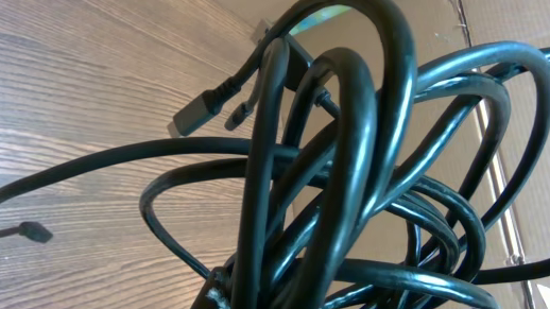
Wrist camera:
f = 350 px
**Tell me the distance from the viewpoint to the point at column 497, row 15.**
Close to 68.0 centimeters.

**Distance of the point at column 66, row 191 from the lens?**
Its depth is about 41.0 centimeters.

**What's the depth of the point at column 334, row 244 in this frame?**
6.5 centimeters from the camera.

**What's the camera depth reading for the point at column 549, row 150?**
Depth: 60.9 centimeters.

